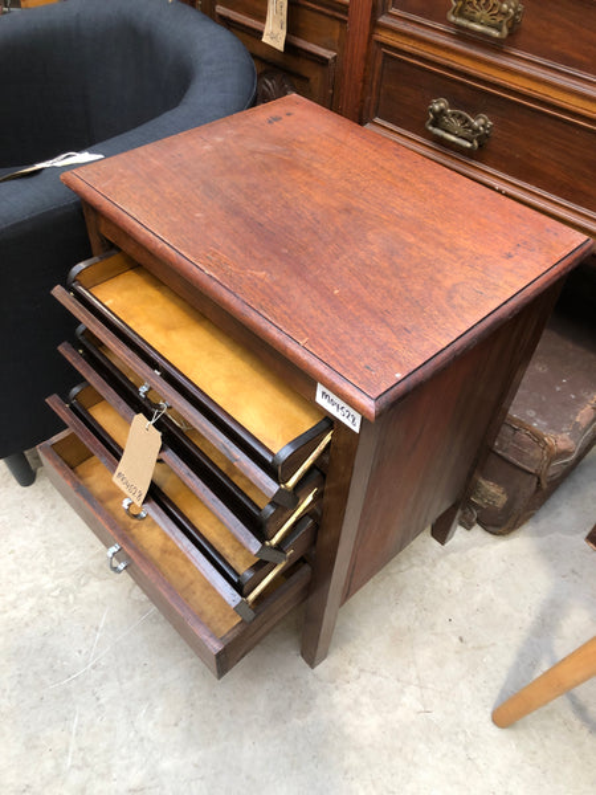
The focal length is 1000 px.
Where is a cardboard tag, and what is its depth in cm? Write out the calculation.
Location: (138, 459)
Endpoints: (133, 501), (146, 418)
Apparent size = √((146 - 133)² + (501 - 418)²) = 84 px
Actual size ≈ 9.8 cm
Distance from the camera = focal length × actual size / apparent size = 1000 × 9.8 / 84 = 116.7 cm
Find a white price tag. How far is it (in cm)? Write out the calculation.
Location: (338, 408)
Endpoints: (317, 388), (359, 427)
Apparent size = √((359 - 317)² + (427 - 388)²) = 57 px
Actual size ≈ 5.7 cm
Distance from the camera = focal length × actual size / apparent size = 1000 × 5.7 / 57 = 100.0 cm
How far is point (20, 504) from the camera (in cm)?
160.3
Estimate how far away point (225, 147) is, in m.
1.242
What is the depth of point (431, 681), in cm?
141.9
